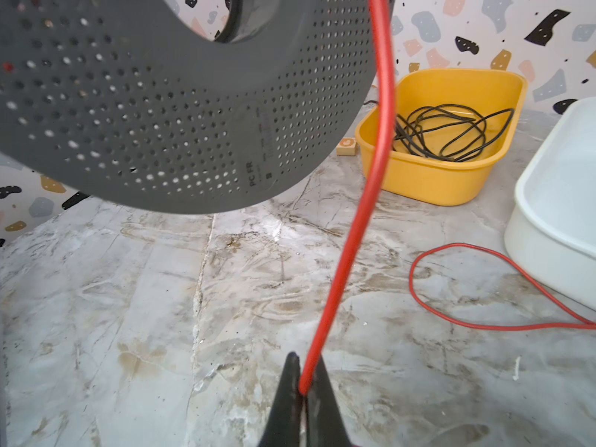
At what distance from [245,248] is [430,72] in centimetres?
39.0

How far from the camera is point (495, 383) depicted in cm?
17.8

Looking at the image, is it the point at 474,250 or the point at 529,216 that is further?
the point at 474,250

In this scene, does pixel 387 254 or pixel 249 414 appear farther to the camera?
pixel 387 254

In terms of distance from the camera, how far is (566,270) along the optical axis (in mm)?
184

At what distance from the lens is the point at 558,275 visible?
0.630ft

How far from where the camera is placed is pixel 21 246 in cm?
40.7

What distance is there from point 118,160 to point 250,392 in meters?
0.187

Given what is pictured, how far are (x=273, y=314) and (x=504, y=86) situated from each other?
1.401ft

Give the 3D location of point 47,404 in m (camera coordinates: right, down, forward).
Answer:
(-0.226, 0.153, 0.233)

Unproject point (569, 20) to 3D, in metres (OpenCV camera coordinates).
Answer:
(0.369, -0.258, 0.331)

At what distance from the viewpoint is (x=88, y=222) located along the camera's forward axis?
41.5 cm

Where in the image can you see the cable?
(377, 155)

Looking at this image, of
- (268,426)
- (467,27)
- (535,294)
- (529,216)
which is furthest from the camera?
(467,27)

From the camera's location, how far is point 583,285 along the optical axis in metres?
0.181

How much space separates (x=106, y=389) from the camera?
231mm

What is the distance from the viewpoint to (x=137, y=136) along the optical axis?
10.0 centimetres
